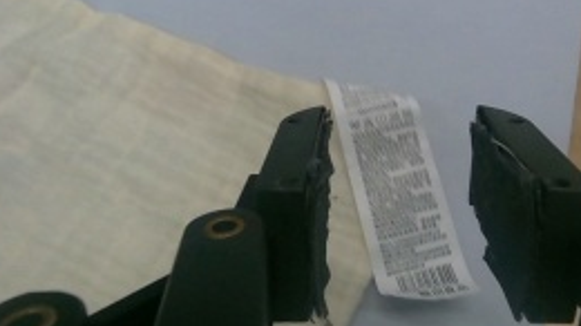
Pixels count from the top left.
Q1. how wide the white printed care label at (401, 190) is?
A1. approx. 3.1 cm

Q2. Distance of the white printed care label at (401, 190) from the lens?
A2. approx. 16.9 cm

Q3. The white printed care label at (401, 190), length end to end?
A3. approx. 8.1 cm

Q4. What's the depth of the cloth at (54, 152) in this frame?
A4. approx. 17.1 cm

